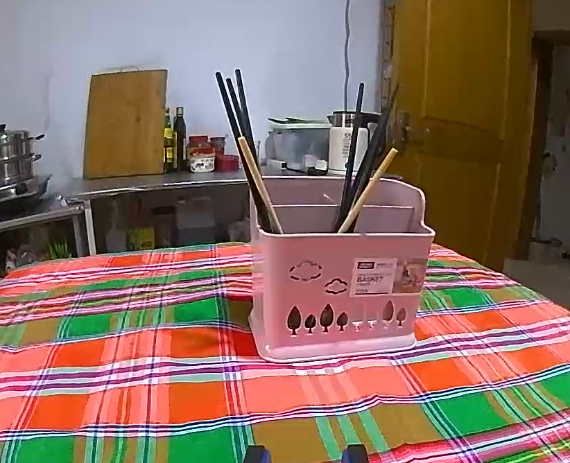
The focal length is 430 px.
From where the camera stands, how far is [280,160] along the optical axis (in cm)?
181.5

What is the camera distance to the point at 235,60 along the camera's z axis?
5.776ft

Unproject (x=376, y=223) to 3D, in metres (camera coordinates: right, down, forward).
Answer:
(0.083, -0.009, 0.384)

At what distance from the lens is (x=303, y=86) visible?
188.5cm

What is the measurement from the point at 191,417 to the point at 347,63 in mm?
1937

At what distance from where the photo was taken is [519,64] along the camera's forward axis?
1.827 metres

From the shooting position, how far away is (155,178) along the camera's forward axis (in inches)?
59.60

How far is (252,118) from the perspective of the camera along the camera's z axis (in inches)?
72.55

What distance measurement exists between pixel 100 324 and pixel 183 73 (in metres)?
1.535

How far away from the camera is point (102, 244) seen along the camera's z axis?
1.544 m

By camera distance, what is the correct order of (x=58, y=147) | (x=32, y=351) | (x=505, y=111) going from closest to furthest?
(x=32, y=351) → (x=58, y=147) → (x=505, y=111)

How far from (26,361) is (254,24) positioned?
1762 millimetres

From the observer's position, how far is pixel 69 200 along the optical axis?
123.2 centimetres

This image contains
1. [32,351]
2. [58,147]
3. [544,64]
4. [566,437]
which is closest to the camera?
[566,437]

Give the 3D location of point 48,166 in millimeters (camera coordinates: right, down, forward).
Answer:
(-969, -328, 1582)

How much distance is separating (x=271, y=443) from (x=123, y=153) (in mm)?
1593

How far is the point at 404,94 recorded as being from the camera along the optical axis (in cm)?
165.8

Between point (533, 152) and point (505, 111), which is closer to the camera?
point (505, 111)

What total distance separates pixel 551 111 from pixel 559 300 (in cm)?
180.2

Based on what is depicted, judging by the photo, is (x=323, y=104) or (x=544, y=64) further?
(x=544, y=64)

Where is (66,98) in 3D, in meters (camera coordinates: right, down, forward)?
(-0.887, -0.607, 1.550)

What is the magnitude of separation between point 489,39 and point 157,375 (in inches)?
81.18

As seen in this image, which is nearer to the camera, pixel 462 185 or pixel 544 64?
pixel 462 185
